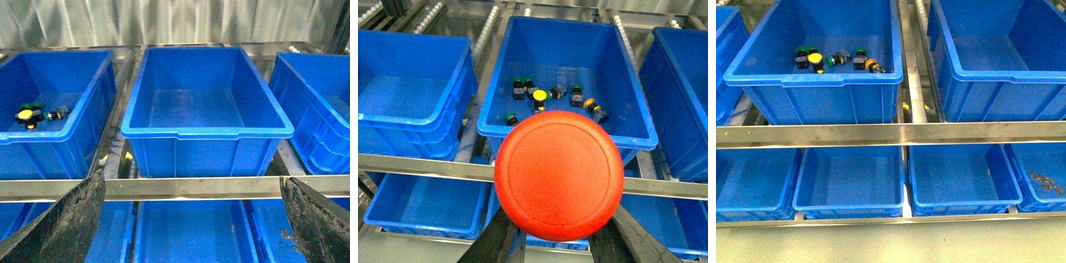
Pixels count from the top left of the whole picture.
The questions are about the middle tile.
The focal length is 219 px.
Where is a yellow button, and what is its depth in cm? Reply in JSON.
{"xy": [539, 95], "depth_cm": 64.3}
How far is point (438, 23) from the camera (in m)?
1.089
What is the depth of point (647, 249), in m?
0.062
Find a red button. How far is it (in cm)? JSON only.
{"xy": [558, 175], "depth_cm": 6.3}
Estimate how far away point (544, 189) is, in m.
0.063
